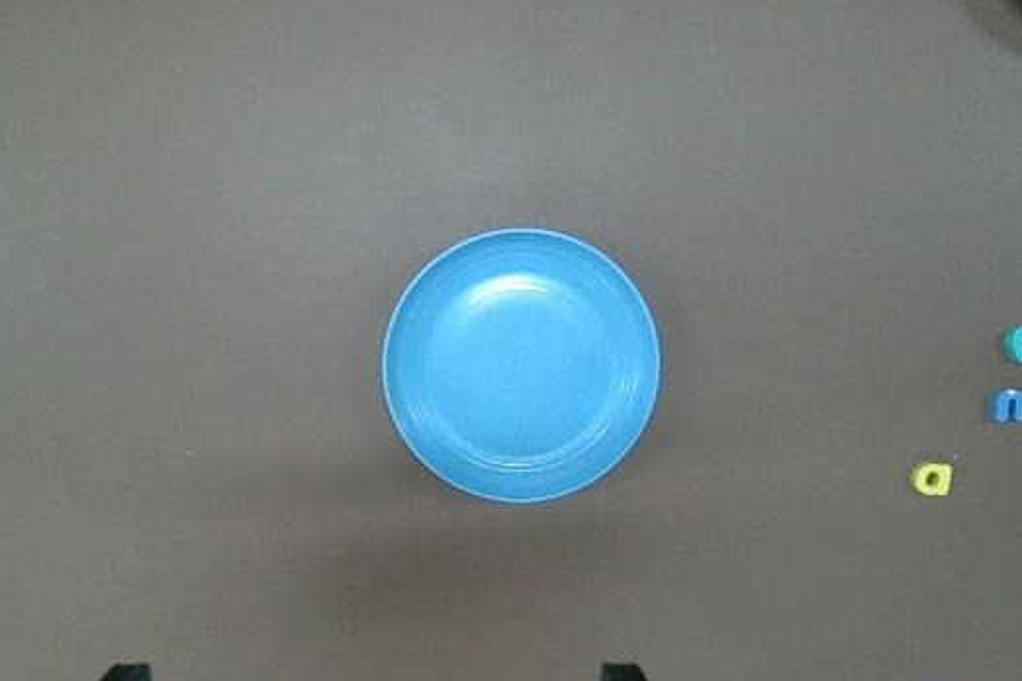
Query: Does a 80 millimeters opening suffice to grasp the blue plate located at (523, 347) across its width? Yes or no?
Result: no
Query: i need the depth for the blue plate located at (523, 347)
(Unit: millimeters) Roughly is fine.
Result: approximately 560 millimeters
